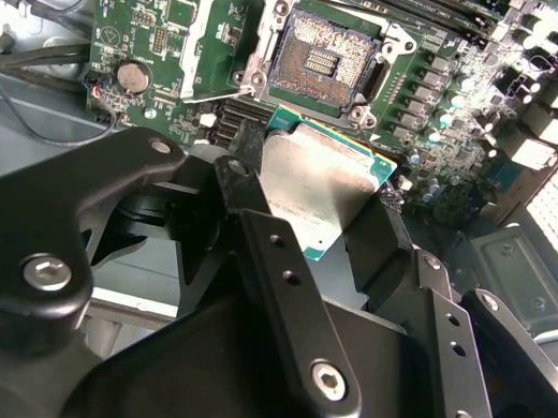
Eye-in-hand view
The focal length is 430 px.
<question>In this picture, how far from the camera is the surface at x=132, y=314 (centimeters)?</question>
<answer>20 centimeters.</answer>
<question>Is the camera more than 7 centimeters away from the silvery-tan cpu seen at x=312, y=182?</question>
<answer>Yes.</answer>
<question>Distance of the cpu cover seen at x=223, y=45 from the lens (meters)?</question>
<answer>0.27 meters.</answer>
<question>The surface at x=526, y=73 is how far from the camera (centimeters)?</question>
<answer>27 centimeters.</answer>
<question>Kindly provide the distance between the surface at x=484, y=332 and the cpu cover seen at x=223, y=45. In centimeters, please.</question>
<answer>23 centimeters.</answer>
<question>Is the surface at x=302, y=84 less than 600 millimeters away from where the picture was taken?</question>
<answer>Yes.</answer>
